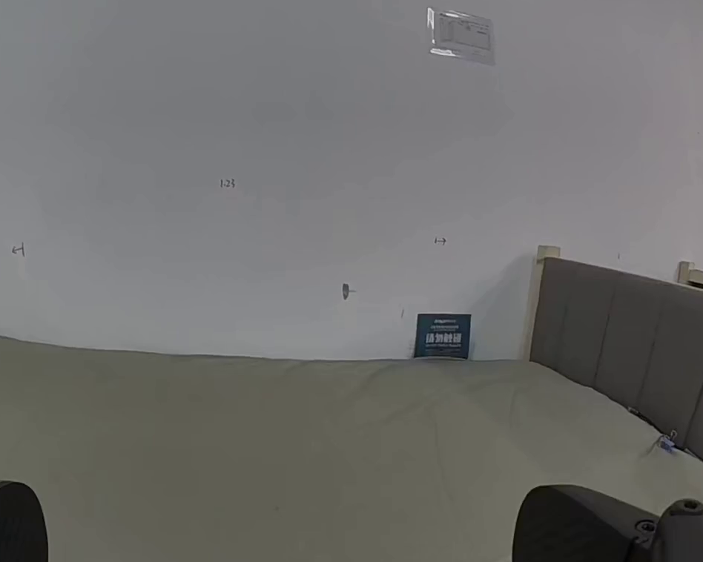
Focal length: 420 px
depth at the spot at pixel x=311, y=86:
107 centimeters
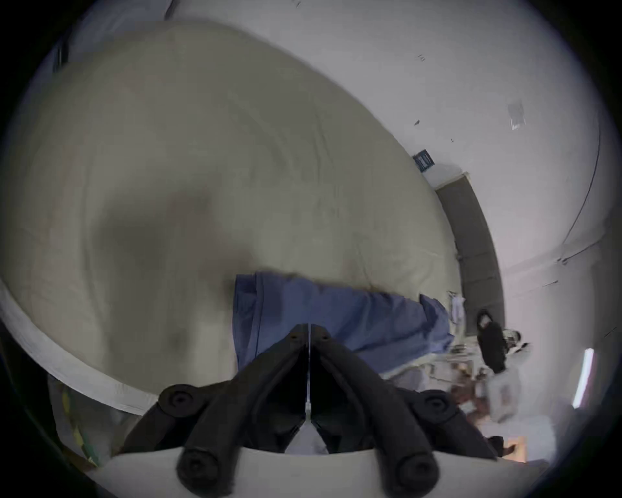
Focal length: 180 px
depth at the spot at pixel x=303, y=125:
30 centimeters
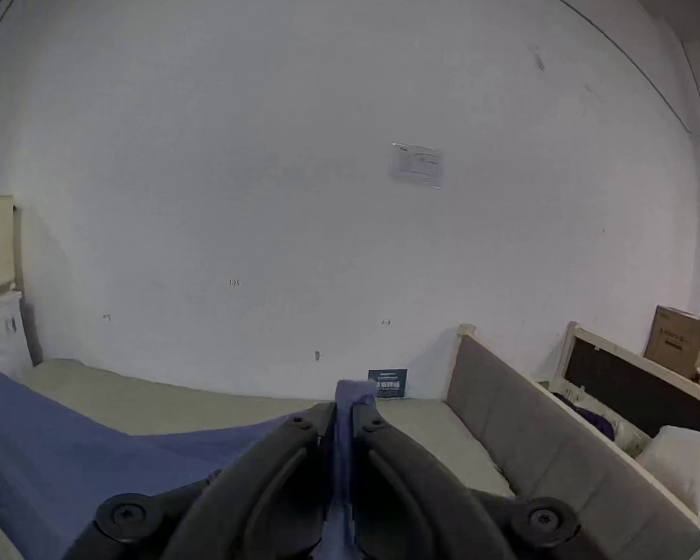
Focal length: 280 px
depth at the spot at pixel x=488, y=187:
108 centimeters
